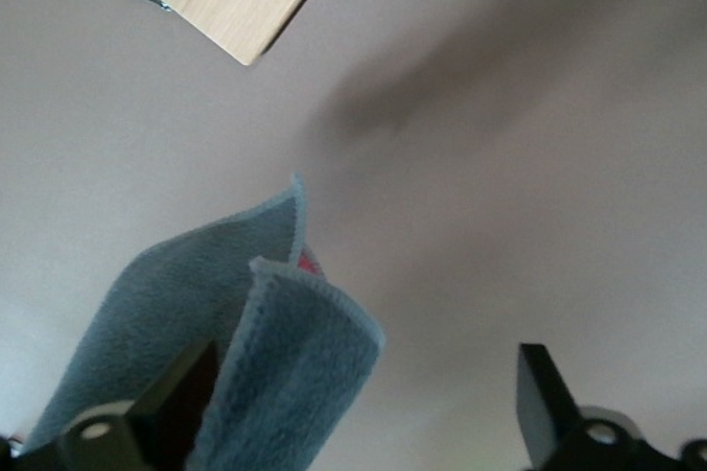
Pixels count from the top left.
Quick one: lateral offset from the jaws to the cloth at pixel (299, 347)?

Left: 0.7 inches.

